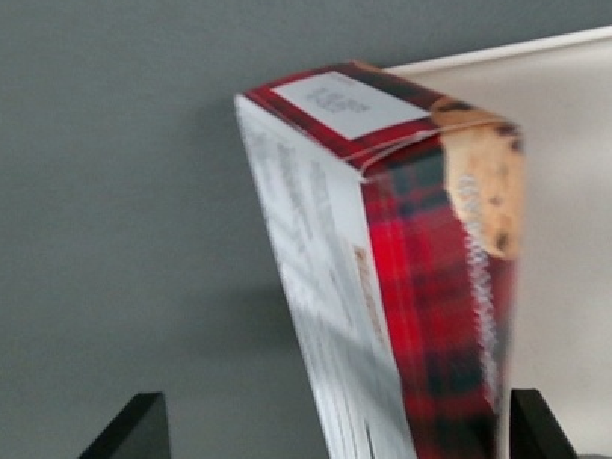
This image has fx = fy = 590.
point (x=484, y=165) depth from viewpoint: 9.7 cm.
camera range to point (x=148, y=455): 14.5 cm.
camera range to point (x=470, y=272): 10.4 cm.
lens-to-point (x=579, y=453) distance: 21.6 cm.
